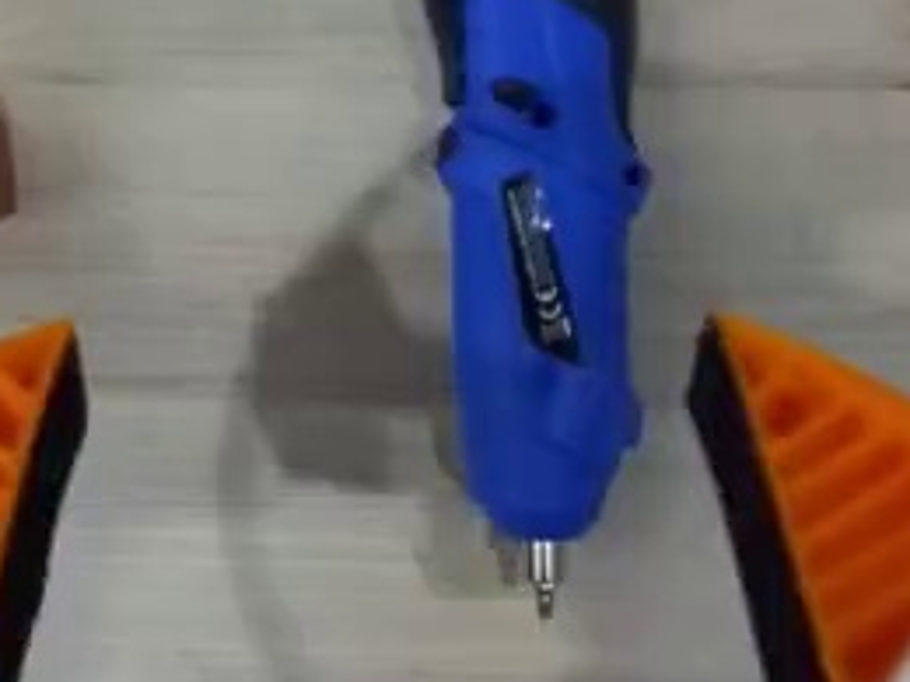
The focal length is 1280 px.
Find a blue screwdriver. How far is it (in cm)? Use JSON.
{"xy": [537, 173], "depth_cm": 32.3}
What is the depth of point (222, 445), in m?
0.375
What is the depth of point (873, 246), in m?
0.359
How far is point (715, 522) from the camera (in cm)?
36.4
